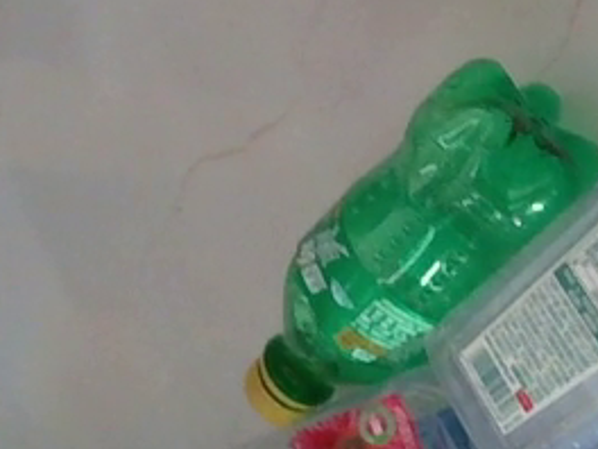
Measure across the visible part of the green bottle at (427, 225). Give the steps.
Physical span ≈ 16.3 cm
Endpoints: (252, 405), (556, 93)
Apparent span = √((556 - 252)² + (405 - 93)²) = 436 px
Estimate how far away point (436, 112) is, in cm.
27.6
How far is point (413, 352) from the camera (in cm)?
29.3
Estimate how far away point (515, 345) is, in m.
0.24
